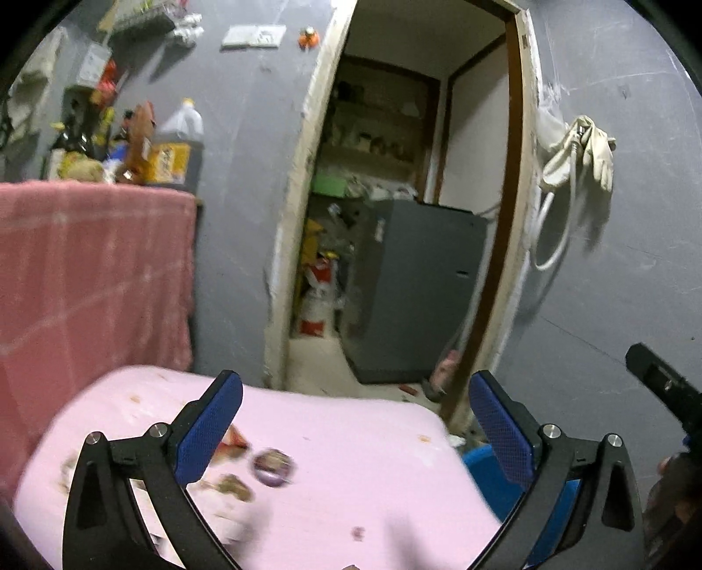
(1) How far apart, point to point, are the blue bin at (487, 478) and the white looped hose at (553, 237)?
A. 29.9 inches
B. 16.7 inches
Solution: A
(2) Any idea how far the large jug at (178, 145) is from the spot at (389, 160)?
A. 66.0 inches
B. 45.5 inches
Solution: A
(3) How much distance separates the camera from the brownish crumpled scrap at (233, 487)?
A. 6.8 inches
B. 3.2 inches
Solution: A
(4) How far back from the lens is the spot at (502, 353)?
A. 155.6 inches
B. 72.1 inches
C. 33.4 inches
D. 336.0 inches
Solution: C
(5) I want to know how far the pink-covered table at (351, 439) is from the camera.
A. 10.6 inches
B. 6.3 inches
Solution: A
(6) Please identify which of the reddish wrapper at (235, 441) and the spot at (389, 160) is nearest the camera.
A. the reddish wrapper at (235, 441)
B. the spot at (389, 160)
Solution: A
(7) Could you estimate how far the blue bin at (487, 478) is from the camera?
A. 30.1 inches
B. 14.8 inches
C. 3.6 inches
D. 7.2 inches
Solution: B
